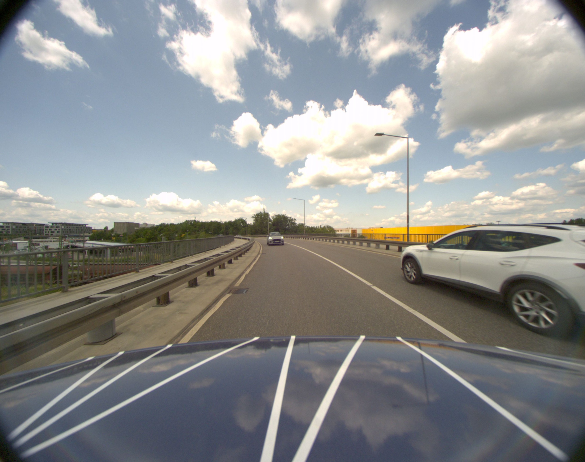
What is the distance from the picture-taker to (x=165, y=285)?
374 centimetres

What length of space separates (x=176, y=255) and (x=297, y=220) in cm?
6729

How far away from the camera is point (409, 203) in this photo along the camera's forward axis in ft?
51.5

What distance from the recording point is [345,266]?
9.11m

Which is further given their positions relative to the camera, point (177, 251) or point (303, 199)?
point (303, 199)

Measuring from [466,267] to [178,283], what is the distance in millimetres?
5582

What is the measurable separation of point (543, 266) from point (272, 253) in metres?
14.0

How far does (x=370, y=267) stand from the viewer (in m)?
8.79

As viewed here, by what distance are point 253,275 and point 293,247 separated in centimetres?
1285

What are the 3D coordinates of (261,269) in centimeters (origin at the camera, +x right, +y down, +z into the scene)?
(-149, 163, 937)

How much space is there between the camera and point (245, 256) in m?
13.3

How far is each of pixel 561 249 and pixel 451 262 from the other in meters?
1.62

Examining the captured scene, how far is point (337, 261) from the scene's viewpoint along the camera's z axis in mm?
10734

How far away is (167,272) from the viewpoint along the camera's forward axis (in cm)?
793

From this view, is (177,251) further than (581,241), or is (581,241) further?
(177,251)

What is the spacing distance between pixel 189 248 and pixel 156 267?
330 cm

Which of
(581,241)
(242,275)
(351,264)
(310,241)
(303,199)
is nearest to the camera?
(581,241)

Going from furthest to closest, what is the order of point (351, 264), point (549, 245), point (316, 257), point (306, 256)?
point (306, 256) → point (316, 257) → point (351, 264) → point (549, 245)

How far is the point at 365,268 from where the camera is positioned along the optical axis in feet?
27.9

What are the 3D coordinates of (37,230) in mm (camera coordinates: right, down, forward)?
(-66397, -738, 53231)

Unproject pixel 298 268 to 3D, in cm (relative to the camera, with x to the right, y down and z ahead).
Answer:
(20, 158, 936)

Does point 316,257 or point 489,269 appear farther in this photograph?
point 316,257

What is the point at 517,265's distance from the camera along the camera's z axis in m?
3.13
